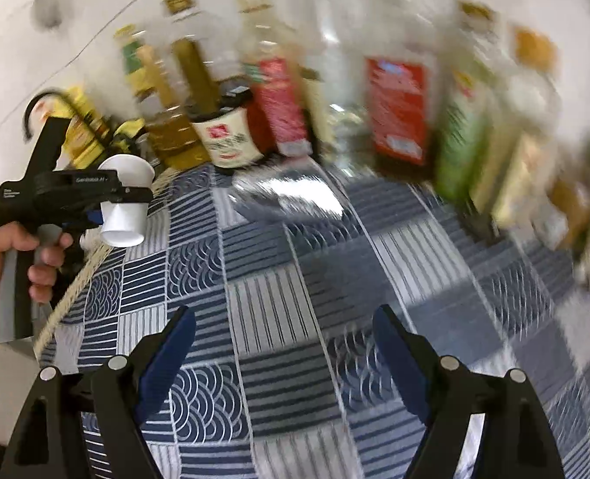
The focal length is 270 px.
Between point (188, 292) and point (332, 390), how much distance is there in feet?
0.560

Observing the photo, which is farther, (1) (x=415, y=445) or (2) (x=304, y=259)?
(2) (x=304, y=259)

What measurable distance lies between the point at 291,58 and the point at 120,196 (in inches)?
8.41

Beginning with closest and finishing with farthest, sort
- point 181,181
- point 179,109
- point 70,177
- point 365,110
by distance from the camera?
point 70,177
point 365,110
point 179,109
point 181,181

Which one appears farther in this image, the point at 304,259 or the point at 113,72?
the point at 113,72

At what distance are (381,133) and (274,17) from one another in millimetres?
160

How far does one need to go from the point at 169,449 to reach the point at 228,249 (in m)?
0.215

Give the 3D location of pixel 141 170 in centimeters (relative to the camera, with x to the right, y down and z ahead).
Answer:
(-16.8, -7.6, 25.3)

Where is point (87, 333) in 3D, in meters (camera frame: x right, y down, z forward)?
(-0.263, 0.121, 0.250)

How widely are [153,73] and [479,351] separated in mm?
462

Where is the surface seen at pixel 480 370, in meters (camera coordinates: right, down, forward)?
(0.148, 0.102, 0.155)

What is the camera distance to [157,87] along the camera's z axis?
28.2cm

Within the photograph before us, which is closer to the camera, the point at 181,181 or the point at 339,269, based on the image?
the point at 339,269

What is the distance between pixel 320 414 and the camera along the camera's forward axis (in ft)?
0.550

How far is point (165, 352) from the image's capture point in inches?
3.17

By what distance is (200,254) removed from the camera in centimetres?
28.6

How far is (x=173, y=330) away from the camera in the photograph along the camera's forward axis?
90mm

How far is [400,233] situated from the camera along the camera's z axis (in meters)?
0.247

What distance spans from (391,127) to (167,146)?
322 millimetres

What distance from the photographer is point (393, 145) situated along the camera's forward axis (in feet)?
0.822

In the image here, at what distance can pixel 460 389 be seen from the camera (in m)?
0.059

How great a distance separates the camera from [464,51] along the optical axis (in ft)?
0.471

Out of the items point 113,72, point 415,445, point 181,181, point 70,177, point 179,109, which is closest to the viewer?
point 415,445
